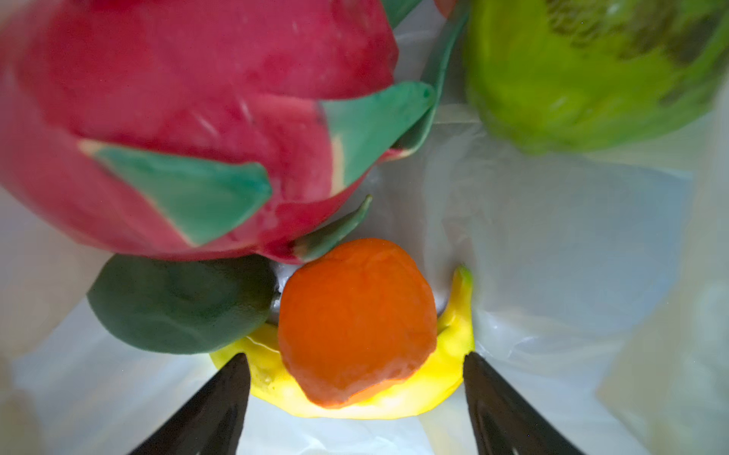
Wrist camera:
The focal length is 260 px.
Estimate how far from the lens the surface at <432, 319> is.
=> roughly 10.9 cm
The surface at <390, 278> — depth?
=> roughly 10.5 cm
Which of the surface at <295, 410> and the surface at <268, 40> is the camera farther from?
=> the surface at <295, 410>
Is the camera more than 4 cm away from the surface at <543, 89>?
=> yes
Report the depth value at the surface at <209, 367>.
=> roughly 18.3 cm
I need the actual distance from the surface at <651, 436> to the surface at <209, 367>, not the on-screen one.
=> roughly 27.3 cm
